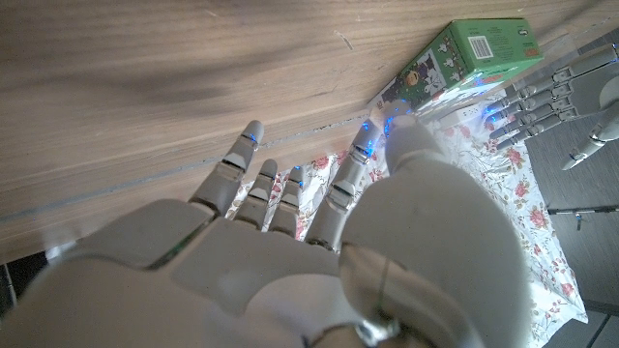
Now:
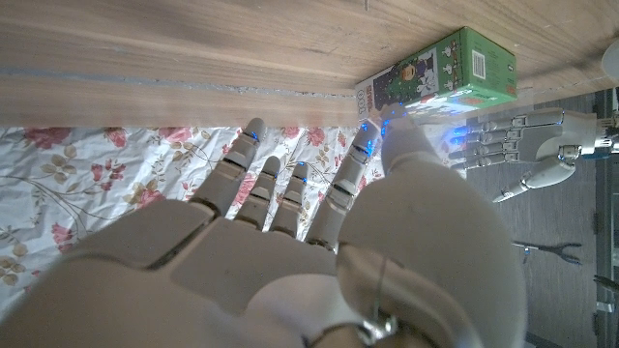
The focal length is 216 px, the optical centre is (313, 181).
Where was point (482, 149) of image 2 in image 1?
[527, 117]
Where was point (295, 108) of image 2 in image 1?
[318, 142]
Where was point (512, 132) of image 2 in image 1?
[558, 89]
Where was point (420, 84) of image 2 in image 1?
[426, 85]
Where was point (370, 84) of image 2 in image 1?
[380, 99]
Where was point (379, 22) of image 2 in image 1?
[367, 52]
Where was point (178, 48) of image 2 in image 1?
[214, 134]
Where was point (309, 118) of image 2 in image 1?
[334, 145]
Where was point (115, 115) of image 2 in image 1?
[179, 196]
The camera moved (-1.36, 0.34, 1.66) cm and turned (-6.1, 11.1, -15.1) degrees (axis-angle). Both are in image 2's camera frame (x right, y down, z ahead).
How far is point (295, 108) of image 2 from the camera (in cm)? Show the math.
In image 1: (318, 142)
Lens distortion: small
Without the rotation = (318, 142) rotated by (6.1, -11.1, 15.1) degrees = (289, 115)
Shift in y = 115 - 108 = 7 px, too small to triangulate
Depth by eye ~ 43.1 cm
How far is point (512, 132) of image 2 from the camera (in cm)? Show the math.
In image 1: (558, 89)
Lens distortion: small, but non-square pixels can throw off triangulation
Depth by eye ~ 41.3 cm
